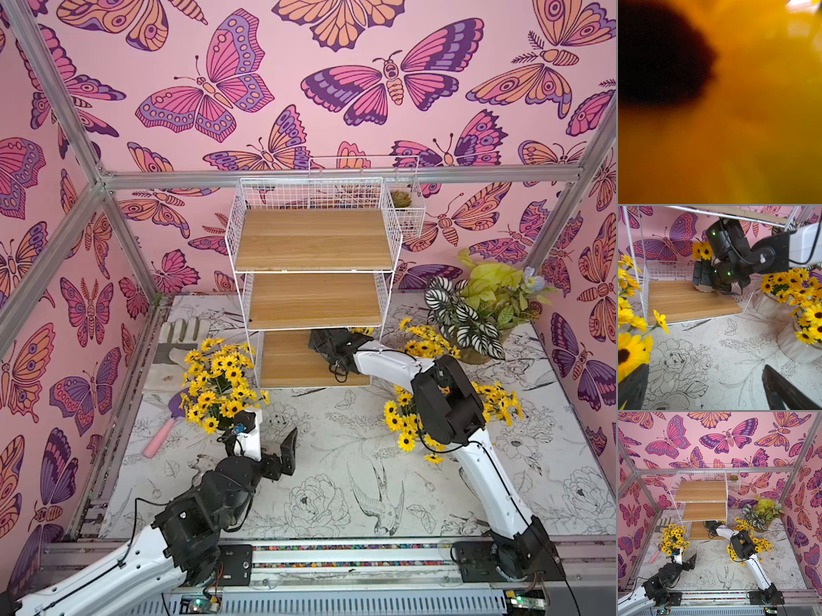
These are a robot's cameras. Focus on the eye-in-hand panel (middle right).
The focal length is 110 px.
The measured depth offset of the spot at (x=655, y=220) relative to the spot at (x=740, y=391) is 19.2 cm.
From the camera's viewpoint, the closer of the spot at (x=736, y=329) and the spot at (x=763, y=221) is the spot at (x=763, y=221).
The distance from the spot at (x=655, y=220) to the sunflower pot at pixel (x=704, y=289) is 34.3 cm.
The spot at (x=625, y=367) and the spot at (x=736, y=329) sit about 28.9 cm from each other.
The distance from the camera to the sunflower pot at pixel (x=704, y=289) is 40.0 cm.
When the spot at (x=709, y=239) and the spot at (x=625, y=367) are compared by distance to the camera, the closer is the spot at (x=625, y=367).
